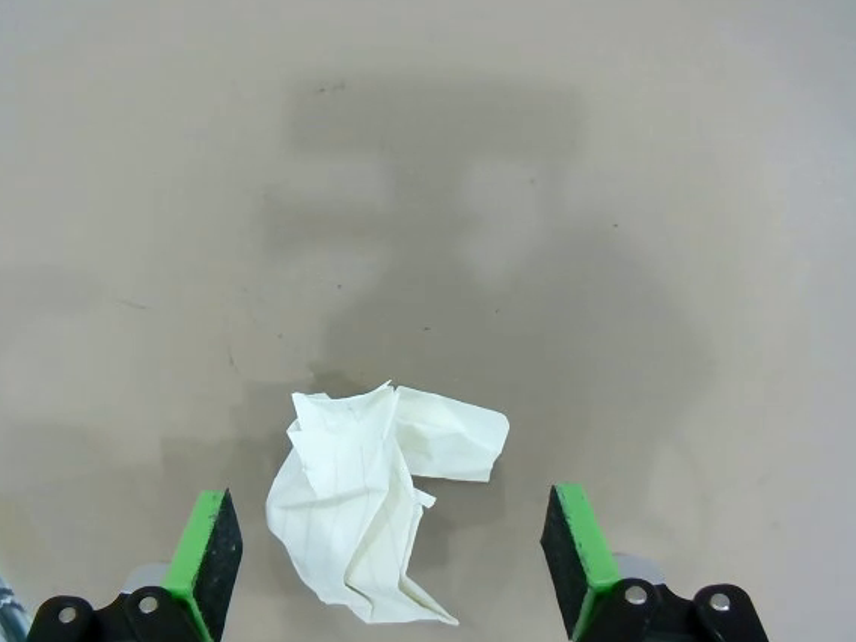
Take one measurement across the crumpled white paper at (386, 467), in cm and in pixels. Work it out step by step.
Physical size ≈ 6.1 cm
Edges: (350, 609), (407, 387)
Apparent size = √((407 - 350)² + (609 - 387)²) = 229 px
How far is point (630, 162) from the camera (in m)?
0.136
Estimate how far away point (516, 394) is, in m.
0.154
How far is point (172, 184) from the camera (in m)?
0.143
